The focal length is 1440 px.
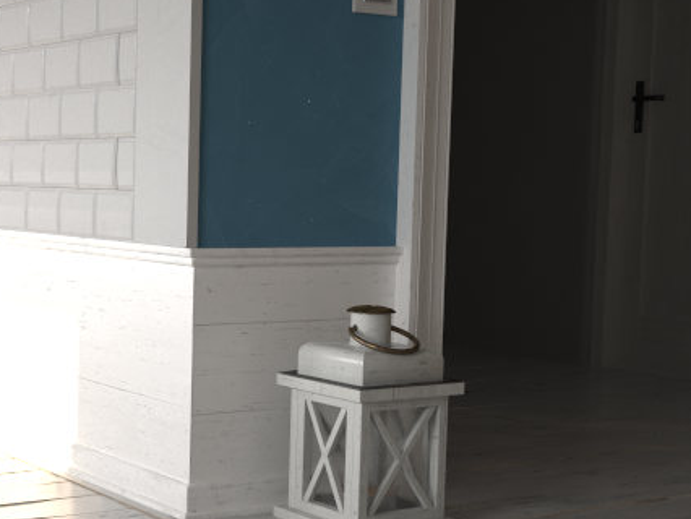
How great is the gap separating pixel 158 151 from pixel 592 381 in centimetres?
291

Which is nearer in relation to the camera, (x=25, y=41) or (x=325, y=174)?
(x=325, y=174)

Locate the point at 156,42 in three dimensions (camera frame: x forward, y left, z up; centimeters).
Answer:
(315, 42, 48)

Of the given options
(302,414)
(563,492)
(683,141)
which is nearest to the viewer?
(302,414)

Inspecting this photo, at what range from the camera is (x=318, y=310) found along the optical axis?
3290 millimetres

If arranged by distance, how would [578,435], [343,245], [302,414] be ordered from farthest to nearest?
[578,435] > [343,245] > [302,414]

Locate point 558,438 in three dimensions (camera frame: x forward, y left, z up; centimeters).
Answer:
(433, -62, -53)

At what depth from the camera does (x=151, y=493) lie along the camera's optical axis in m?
3.21

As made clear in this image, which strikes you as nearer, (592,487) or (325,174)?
(325,174)

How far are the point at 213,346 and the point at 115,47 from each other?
74 centimetres

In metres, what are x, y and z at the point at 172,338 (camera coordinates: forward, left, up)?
(3.15, 0.38, -0.17)

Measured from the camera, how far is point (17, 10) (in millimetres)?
3717

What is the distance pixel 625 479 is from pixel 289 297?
1096 millimetres

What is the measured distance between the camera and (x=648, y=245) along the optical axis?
6008 millimetres

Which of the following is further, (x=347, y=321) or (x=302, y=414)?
(x=347, y=321)

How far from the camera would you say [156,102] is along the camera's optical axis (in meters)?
3.15

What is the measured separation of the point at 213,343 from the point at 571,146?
3338mm

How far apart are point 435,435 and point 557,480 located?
71 centimetres

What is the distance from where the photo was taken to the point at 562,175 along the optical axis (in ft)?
20.3

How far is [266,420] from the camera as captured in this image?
322 centimetres

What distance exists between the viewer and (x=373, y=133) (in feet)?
11.0

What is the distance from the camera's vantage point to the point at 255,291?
318 cm

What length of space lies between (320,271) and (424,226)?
30 centimetres
